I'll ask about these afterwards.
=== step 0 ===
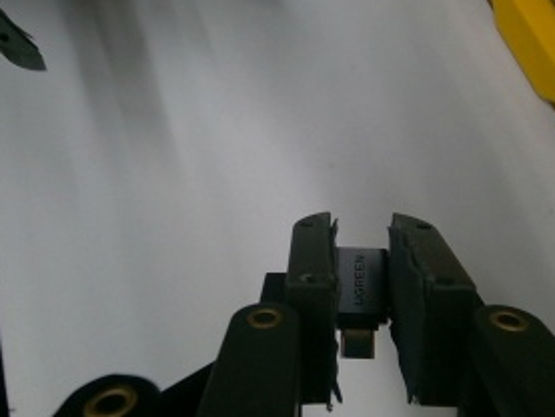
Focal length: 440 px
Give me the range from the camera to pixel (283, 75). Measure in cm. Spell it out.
Twenty-four centimetres
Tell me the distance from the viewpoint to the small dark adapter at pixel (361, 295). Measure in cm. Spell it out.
Nine centimetres
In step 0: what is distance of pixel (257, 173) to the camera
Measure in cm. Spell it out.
Twenty-two centimetres
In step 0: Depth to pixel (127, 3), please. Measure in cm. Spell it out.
Twenty-seven centimetres
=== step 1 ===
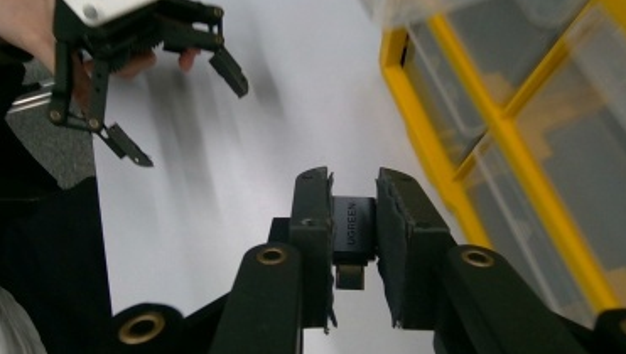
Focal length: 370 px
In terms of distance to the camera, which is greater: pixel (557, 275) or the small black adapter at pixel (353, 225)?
Pixel (557, 275)
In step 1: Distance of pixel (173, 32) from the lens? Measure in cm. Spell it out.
Twenty-seven centimetres
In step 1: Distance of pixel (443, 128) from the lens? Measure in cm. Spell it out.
Twenty-nine centimetres
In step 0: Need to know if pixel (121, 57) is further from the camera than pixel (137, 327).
Yes
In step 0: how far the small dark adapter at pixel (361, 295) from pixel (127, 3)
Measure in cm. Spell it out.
Twenty-five centimetres
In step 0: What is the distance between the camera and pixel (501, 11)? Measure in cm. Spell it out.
Twenty-two centimetres
